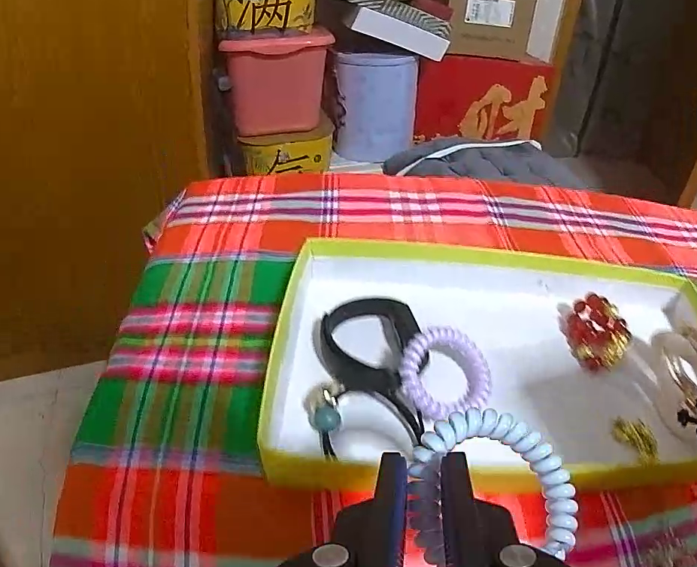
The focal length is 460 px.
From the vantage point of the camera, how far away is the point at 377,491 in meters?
0.10

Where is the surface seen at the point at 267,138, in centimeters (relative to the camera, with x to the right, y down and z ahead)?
(-17.4, -29.9, 91.7)

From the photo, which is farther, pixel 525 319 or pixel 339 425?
pixel 525 319

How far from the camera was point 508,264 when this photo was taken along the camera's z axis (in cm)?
29.0

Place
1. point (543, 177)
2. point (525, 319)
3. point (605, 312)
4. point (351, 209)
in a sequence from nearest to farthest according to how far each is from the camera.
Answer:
point (605, 312), point (525, 319), point (351, 209), point (543, 177)

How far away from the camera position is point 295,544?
6.94 inches

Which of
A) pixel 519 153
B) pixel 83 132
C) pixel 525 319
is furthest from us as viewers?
pixel 519 153

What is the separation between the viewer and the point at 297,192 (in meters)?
0.40

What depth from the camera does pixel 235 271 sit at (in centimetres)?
31.7

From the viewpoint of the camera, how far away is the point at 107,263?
73.9 centimetres

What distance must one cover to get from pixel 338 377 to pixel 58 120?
0.61 metres

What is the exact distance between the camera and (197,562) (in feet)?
0.55

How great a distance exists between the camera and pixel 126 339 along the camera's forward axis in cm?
26.8

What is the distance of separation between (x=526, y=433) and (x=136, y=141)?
0.68m

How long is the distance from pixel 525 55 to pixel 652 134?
1095mm

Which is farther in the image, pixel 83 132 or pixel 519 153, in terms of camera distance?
pixel 519 153

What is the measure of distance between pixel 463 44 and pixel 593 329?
95.7 cm

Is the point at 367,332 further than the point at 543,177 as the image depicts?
No

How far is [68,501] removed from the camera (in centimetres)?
18.4

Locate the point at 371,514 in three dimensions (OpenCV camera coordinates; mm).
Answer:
(4, 49, 90)

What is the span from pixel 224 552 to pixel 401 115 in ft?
3.26

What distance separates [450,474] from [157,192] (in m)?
0.71

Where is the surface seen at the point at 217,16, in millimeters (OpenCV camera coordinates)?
(-277, -530, 784)
